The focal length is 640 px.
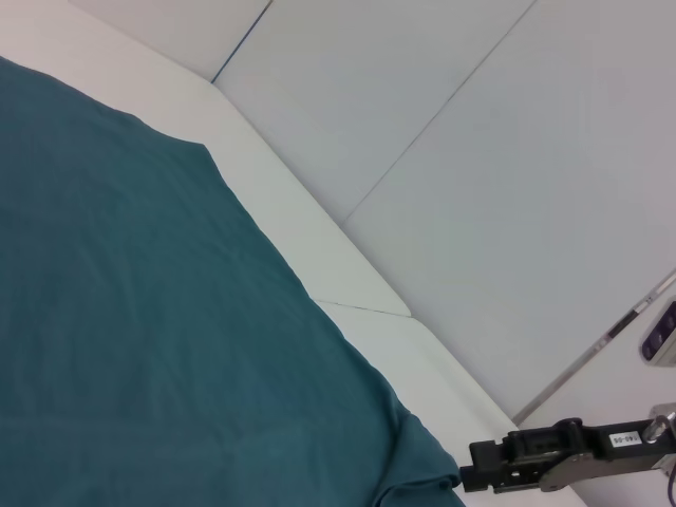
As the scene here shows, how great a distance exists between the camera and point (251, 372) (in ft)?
1.49

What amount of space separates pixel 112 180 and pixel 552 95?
0.56 meters

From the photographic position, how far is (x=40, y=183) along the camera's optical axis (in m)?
0.46

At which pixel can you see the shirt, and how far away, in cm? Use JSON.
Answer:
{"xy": [160, 316], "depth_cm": 42.8}

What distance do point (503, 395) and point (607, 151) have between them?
12.90 inches

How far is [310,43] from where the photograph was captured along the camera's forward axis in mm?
1031

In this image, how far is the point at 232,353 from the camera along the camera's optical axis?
45.6cm

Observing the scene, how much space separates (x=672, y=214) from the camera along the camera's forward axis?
29.32 inches

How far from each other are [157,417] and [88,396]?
39 millimetres

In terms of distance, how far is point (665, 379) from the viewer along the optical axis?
73.7 centimetres

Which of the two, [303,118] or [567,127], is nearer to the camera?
[567,127]

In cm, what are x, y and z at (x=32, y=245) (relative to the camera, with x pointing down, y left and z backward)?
(-0.8, 18.1, -39.3)

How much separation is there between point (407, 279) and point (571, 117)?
300 mm

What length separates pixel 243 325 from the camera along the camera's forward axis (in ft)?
1.64

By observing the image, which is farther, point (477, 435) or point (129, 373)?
point (477, 435)

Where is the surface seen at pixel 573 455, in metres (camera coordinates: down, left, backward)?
(0.141, -0.172, -0.462)

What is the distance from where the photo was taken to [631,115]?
2.532 ft
